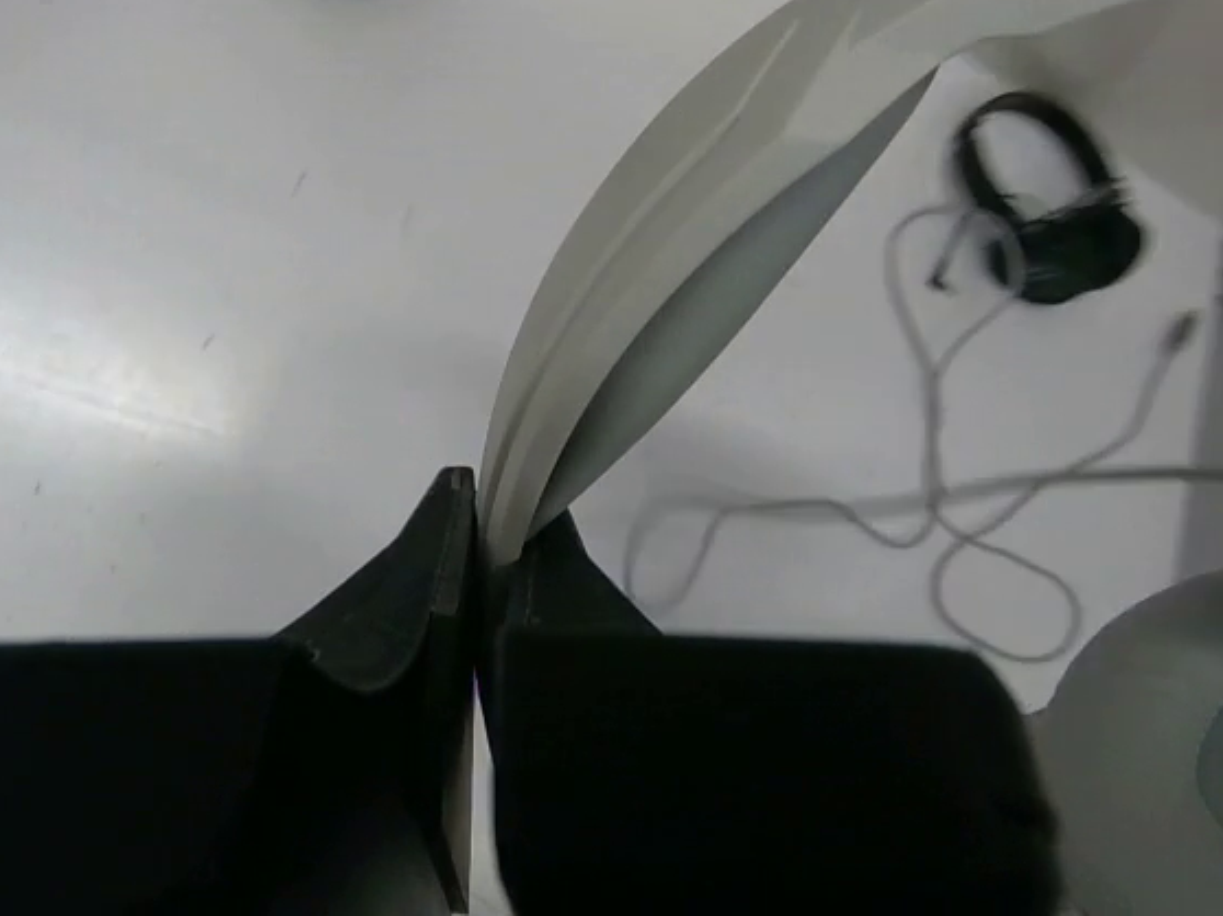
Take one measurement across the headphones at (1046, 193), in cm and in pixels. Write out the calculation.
True span ≈ 17.0 cm
Endpoints: (997, 97), (1096, 290)
Apparent span = √((1096 − 997)² + (290 − 97)²) = 217 px
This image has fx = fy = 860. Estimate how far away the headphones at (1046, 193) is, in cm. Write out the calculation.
Depth = focal length × true span / apparent span = 860 × 17.0 / 217 = 67.4 cm
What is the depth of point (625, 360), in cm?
10.5
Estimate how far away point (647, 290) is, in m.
0.092
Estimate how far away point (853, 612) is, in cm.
61.1
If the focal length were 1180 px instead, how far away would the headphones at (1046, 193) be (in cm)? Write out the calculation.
Depth = focal length × true span / apparent span = 1180 × 17.0 / 217 = 92.4 cm
